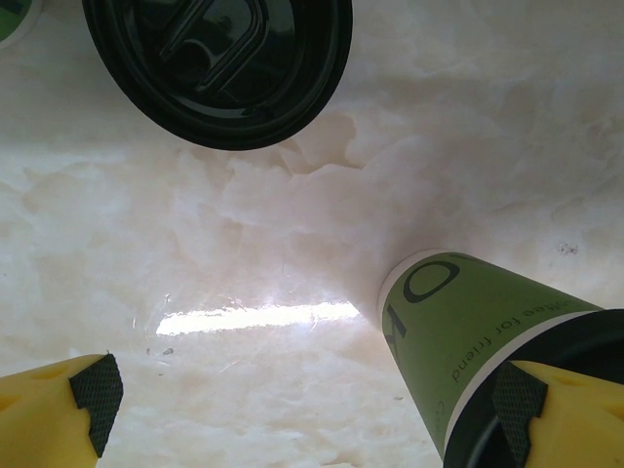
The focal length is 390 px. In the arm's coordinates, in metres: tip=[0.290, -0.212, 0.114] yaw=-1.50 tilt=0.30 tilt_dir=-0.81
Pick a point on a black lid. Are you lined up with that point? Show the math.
Black lid: pixel (230, 73)
Spot straight below the gripper: (261, 253)
Error right in the picture ≈ -0.011 m
Error up in the picture ≈ 0.080 m
Picture right, in the arm's axes = (cos(yaw), sin(yaw)) = (cos(-1.50), sin(-1.50)) = (0.071, -0.997)
Picture up, in the arm's axes = (-sin(yaw), cos(yaw)) = (0.997, 0.071)
Move = error right × picture right + error up × picture up = -0.011 × (0.071, -0.997) + 0.080 × (0.997, 0.071) = (0.079, 0.017) m
New position = tip + move = (0.290, -0.212) + (0.079, 0.017) = (0.369, -0.195) m
Length of the move = √(0.079² + 0.017²) = 0.081 m
Lined up (within 0.02 m)? 0.081 ≥ 0.02, so no
